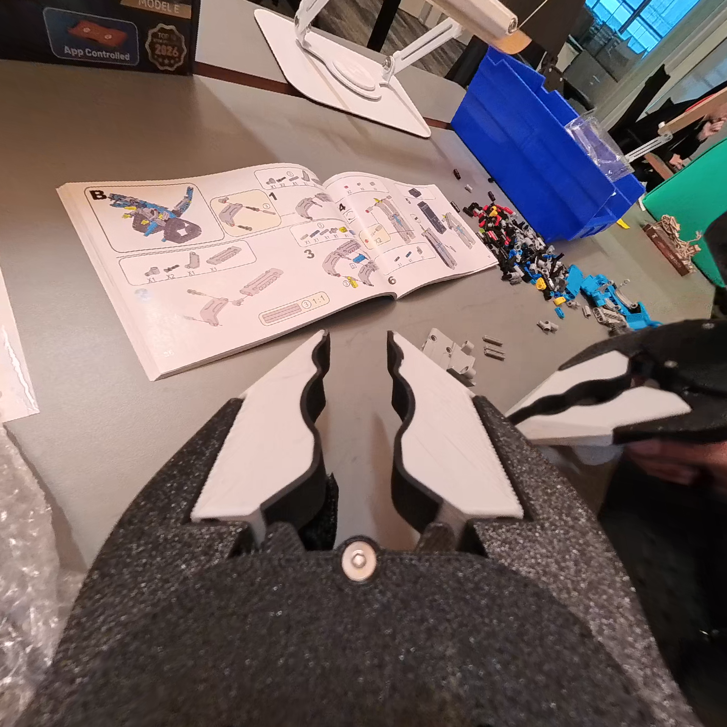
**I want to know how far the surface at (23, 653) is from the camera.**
~7.5 centimetres

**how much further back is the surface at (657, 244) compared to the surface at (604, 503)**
~63.5 centimetres

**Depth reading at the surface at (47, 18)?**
~18.5 centimetres

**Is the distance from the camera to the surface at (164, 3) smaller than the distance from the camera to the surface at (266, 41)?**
Yes

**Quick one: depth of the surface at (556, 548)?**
~5.7 centimetres

